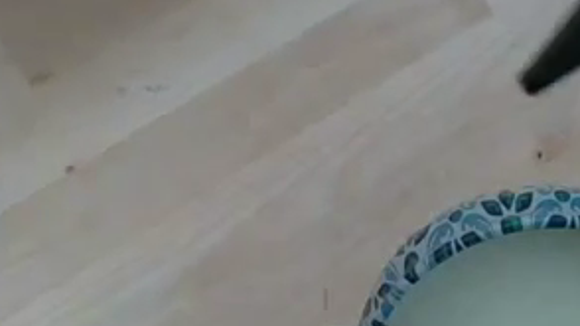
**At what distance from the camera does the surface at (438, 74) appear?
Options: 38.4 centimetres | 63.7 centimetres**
38.4 centimetres

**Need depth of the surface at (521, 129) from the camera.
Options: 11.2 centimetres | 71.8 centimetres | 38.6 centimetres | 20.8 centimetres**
38.6 centimetres

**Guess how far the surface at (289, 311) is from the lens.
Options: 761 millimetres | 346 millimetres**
346 millimetres

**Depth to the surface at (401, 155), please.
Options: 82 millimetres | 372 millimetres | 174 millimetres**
372 millimetres

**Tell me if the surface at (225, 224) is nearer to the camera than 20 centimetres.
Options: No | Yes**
No

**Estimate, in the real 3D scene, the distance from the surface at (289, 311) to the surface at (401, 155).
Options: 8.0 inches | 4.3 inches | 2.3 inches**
4.3 inches

